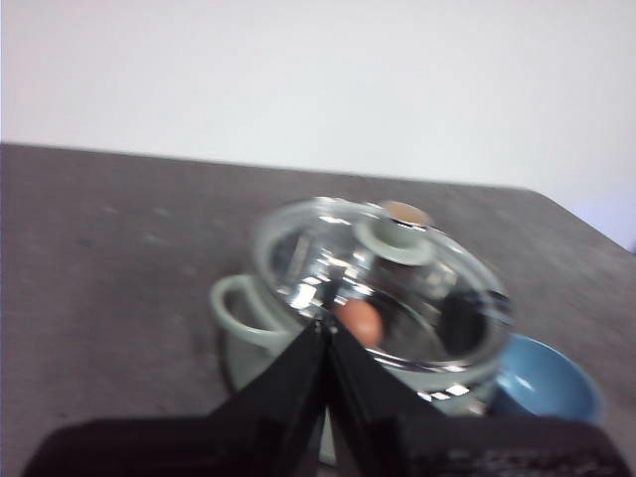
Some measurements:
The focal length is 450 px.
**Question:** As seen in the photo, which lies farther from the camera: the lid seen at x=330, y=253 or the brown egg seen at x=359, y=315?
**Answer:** It would be the lid.

